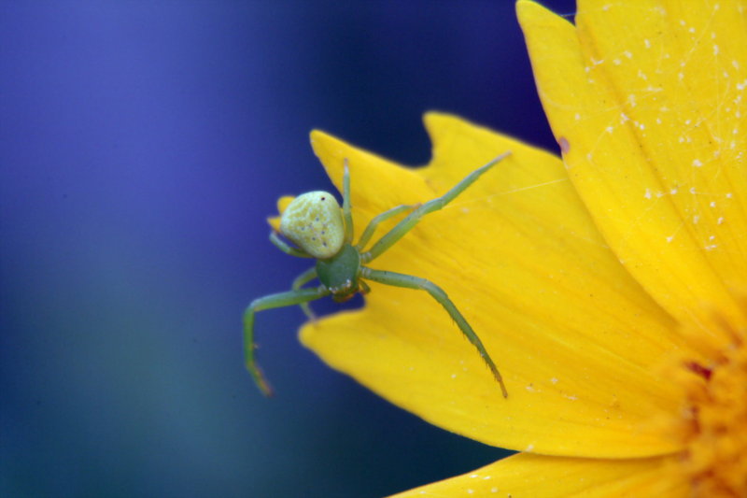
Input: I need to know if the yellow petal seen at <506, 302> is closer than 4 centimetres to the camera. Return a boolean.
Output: False
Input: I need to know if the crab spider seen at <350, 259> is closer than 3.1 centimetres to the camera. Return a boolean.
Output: False
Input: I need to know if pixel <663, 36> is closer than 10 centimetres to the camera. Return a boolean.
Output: True
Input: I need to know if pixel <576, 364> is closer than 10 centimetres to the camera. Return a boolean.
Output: True
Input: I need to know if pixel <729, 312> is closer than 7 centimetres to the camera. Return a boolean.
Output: True
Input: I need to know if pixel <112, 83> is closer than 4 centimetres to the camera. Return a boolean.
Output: False
